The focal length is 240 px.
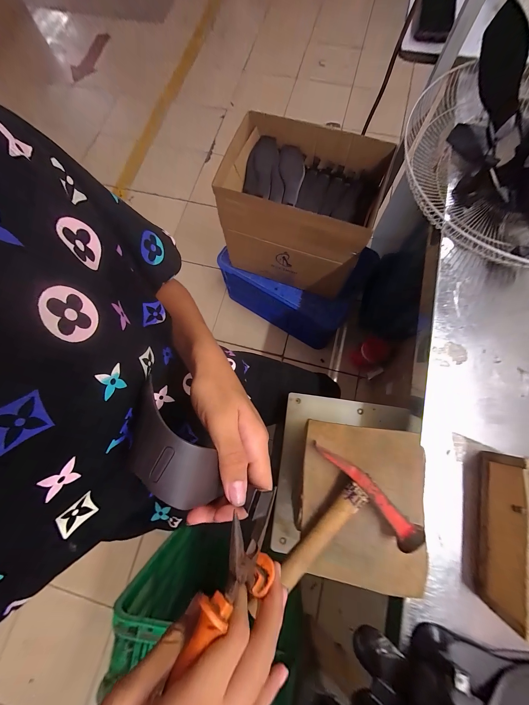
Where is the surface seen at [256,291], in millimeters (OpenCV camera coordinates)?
(-35, -257, 1010)

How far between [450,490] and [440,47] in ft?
2.83

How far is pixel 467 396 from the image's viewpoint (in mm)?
365

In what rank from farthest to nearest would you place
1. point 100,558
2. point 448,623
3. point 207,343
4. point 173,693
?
point 100,558 > point 448,623 > point 207,343 > point 173,693

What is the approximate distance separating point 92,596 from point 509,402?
159.2 centimetres

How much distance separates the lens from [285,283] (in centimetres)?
95.2

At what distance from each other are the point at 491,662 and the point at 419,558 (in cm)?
13.5

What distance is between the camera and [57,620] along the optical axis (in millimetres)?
1056

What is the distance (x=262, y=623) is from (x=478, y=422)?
0.38 m

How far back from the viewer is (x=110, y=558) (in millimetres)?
1155

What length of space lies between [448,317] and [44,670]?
1.87 m

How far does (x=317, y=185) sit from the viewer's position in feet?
2.58

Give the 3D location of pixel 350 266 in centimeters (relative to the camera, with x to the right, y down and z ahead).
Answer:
(27.9, -27.8, 77.6)

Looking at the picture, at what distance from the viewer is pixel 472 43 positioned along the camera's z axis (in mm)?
539

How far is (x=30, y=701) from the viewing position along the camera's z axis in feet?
2.96

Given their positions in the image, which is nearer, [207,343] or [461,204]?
[207,343]

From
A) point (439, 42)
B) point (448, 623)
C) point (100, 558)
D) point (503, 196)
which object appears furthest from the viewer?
point (100, 558)

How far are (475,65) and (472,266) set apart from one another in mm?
417

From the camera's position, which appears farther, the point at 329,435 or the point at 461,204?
the point at 461,204

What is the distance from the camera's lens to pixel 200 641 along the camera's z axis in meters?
0.15

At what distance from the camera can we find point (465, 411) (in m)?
0.36

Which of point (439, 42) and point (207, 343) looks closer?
point (207, 343)

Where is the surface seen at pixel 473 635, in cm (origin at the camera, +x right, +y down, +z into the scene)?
(25.4, 34.4, 29.1)
